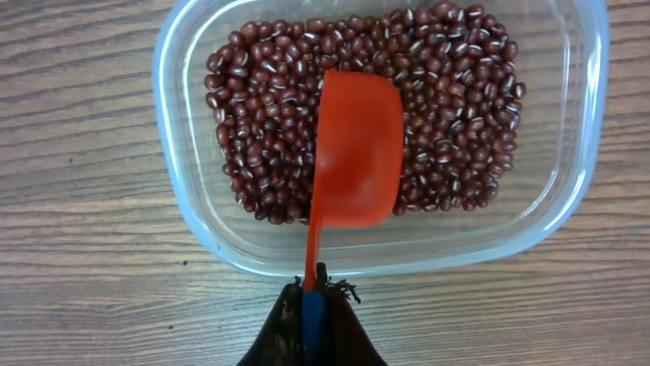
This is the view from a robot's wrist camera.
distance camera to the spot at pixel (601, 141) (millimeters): 194
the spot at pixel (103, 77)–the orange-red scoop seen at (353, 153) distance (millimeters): 156
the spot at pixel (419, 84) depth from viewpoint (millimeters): 151
